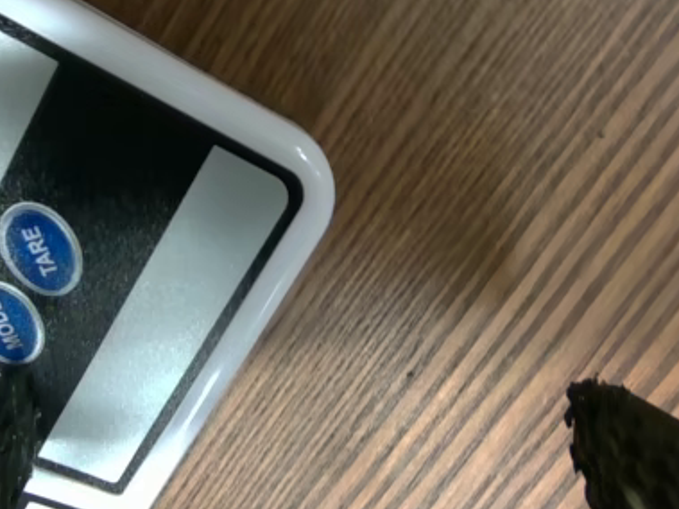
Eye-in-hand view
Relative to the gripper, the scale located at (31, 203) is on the left.
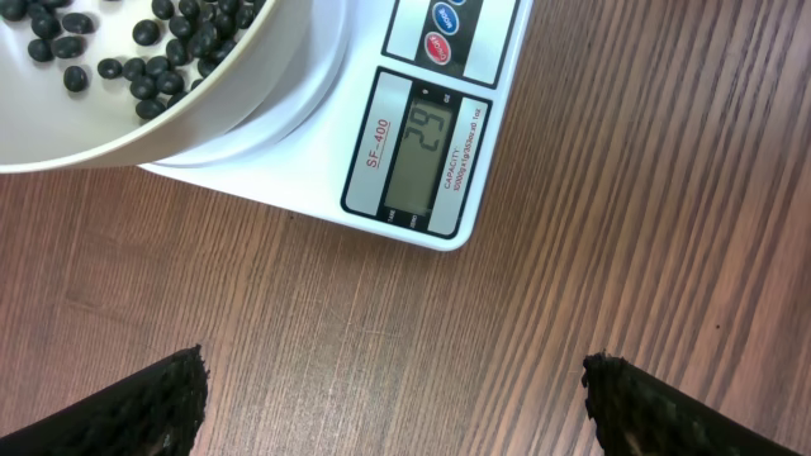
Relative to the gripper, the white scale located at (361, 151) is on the left.
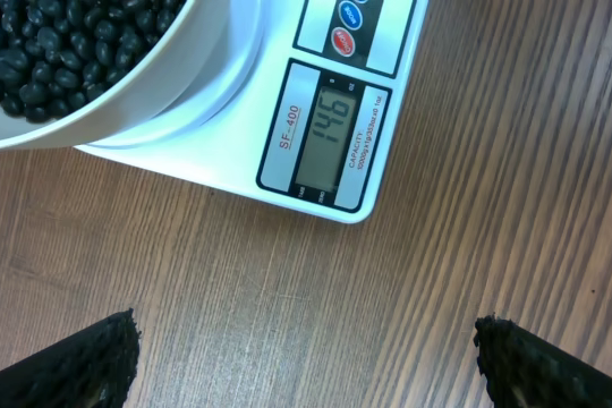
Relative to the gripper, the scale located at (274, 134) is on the left.
